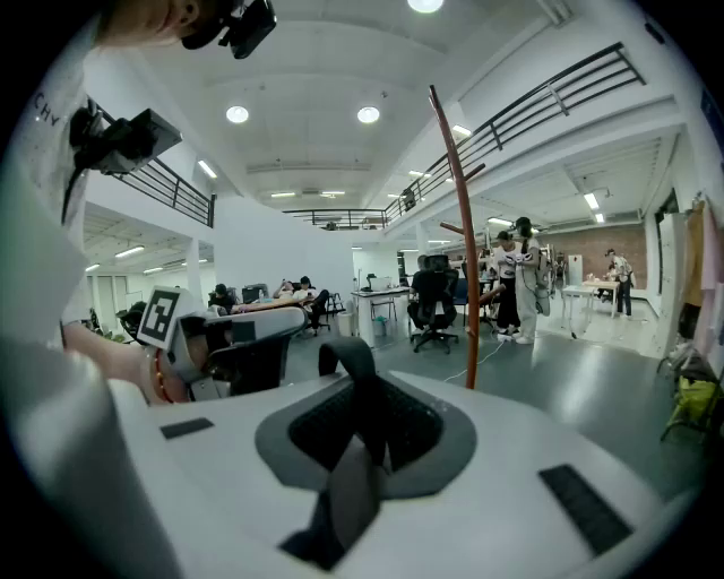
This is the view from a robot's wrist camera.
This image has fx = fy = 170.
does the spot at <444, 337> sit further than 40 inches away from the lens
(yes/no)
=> Yes
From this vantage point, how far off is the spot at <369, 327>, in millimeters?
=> Depth: 2736 millimeters.
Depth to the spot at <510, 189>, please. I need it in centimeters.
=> Looks like 237.5 centimeters.
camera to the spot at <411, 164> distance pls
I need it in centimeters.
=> Depth: 476.9 centimeters.
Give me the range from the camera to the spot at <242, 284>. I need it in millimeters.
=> Somewhere near 3836 millimeters.
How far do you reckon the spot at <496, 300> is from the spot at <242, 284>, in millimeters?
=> Around 5377 millimeters.
